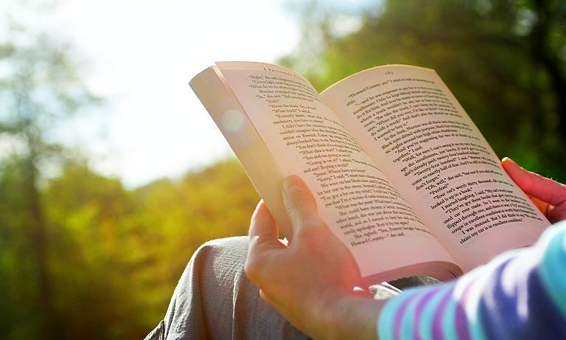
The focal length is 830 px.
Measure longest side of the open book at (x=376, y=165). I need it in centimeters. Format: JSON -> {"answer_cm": 21.0}
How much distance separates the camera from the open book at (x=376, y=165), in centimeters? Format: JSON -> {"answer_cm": 47.7}
